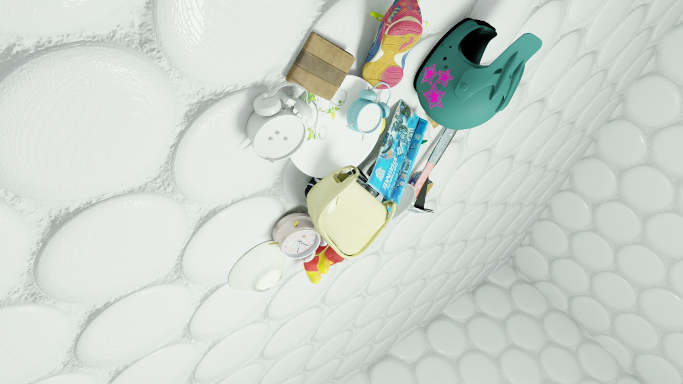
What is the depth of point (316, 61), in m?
0.892
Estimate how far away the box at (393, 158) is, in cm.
121.1
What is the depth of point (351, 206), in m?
1.077
